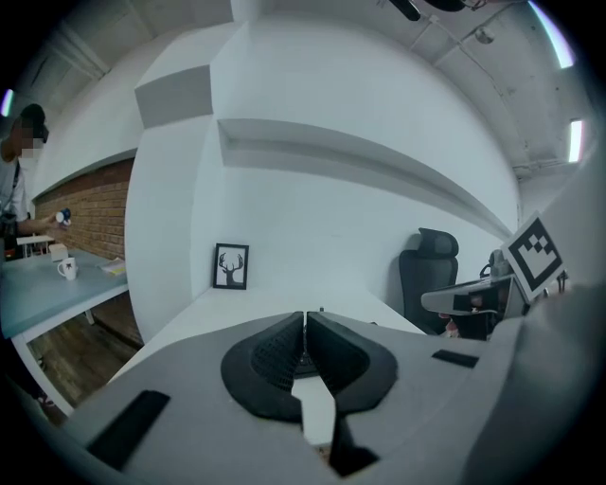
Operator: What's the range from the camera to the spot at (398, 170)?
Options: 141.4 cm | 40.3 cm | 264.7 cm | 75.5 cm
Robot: 75.5 cm
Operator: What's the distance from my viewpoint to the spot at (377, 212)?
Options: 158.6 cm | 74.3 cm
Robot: 74.3 cm
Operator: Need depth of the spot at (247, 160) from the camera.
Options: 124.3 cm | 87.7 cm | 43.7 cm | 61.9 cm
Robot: 61.9 cm
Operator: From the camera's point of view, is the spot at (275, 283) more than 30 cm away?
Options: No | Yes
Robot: Yes
